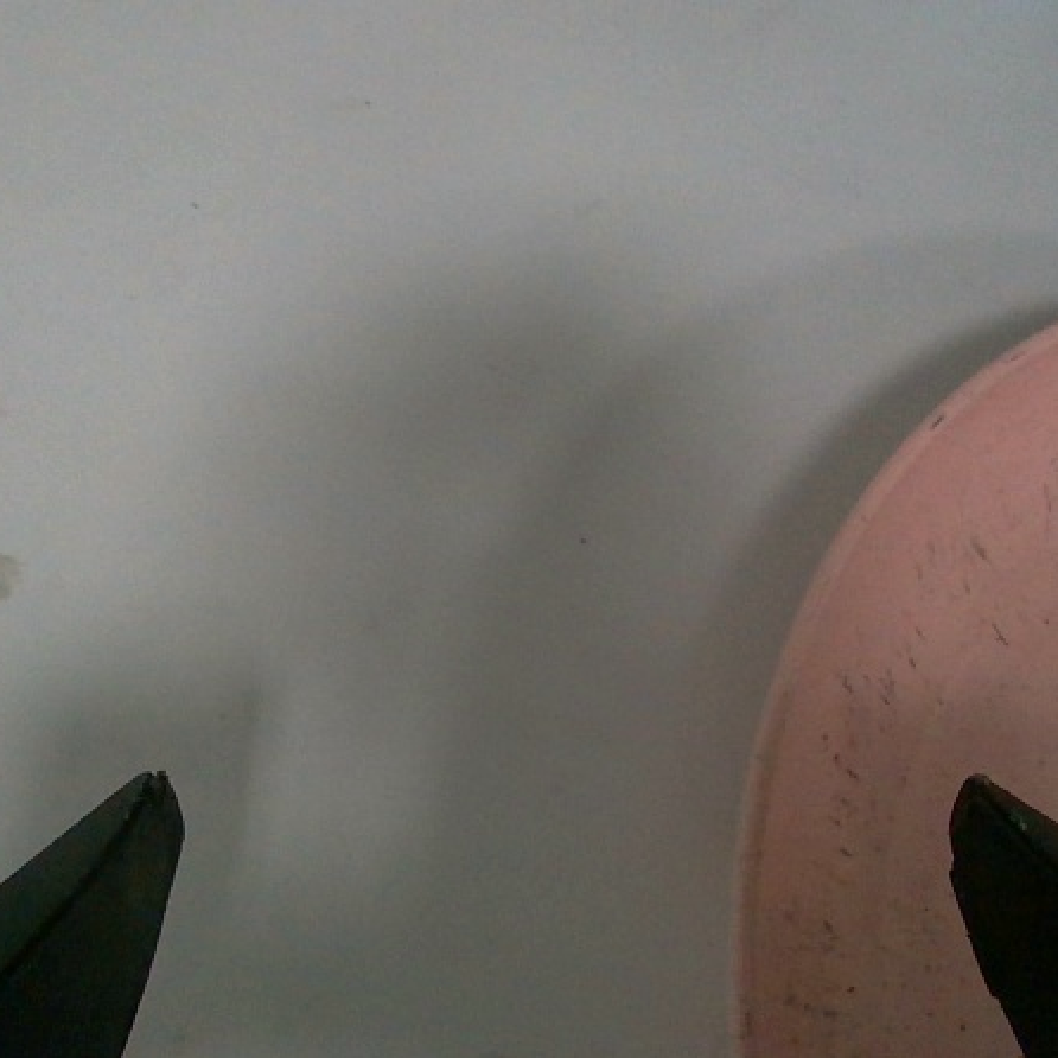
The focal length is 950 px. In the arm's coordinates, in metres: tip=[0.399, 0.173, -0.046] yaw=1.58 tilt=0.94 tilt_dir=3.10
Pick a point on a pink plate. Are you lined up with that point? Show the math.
Pink plate: pixel (1011, 615)
Where the gripper would land if lowered vertically: (494, 838)
Offset right in the picture ≈ 0.080 m
Offset up in the picture ≈ 0.034 m
Picture right, in the arm's axes = (cos(yaw), sin(yaw)) = (cos(1.58), sin(1.58)) = (-0.009, 1.000)
Picture up, in the arm's axes = (-sin(yaw), cos(yaw)) = (-1.000, -0.009)
Move = offset right × picture right + offset up × picture up = 0.080 × (-0.009, 1.000) + 0.034 × (-1.000, -0.009) = (-0.035, 0.080) m
Target = tip + move = (0.399, 0.173) + (-0.035, 0.080) = (0.364, 0.253) m
Length of the move = √((-0.035)² + 0.080²) = 0.087 m
Lined up (within 0.02 m)? 0.087 ≥ 0.02, so no
